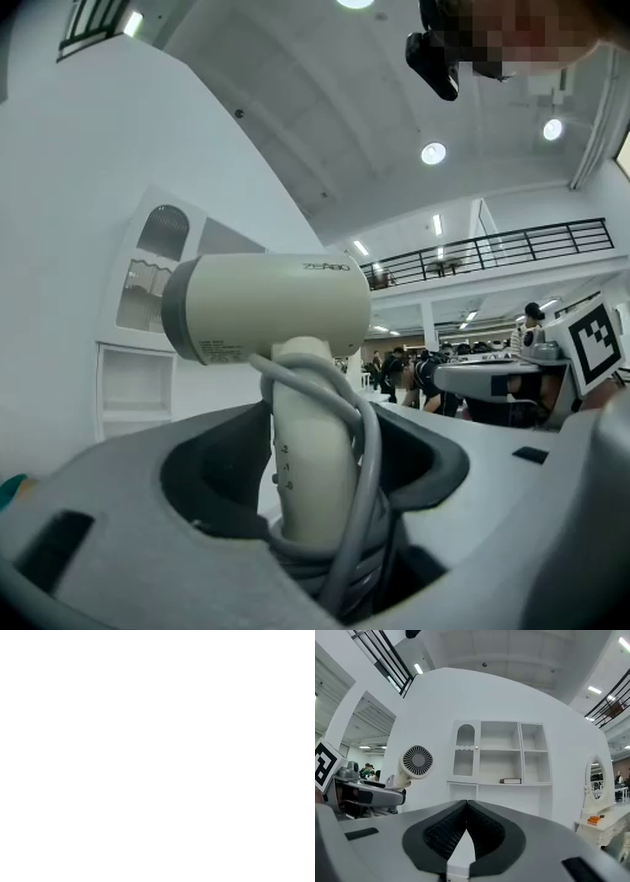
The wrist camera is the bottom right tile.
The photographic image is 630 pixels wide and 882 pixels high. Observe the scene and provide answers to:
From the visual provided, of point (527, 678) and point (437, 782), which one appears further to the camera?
point (527, 678)

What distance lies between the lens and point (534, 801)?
973 millimetres

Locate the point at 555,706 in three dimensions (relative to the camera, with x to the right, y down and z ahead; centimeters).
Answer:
(133.2, -77.9, 123.5)

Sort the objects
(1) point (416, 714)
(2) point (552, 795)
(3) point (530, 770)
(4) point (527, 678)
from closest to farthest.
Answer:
1. (2) point (552, 795)
2. (3) point (530, 770)
3. (1) point (416, 714)
4. (4) point (527, 678)

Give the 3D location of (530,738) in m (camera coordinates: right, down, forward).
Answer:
(0.736, -0.218, 1.151)

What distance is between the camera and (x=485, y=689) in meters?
1.457

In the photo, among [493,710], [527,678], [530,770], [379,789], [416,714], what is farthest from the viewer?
[527,678]

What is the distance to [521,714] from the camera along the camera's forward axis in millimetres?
1242

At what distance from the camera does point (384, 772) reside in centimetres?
132.1

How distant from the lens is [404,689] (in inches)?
73.59

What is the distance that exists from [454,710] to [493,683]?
2.811 feet

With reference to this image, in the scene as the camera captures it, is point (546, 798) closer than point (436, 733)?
Yes

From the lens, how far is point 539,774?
985mm

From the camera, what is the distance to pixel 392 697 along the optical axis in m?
1.482

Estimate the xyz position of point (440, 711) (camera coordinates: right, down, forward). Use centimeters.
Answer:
(-49.7, -69.0, 144.3)

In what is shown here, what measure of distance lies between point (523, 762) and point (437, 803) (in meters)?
1.017

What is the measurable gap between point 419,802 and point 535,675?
19.312 ft

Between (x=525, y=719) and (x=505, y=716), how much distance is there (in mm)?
274

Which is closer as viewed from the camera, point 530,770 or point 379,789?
point 379,789

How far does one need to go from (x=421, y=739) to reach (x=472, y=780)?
39.15 inches

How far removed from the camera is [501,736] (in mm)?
1213

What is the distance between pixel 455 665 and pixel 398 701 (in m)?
3.440

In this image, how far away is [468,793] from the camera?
1.060m
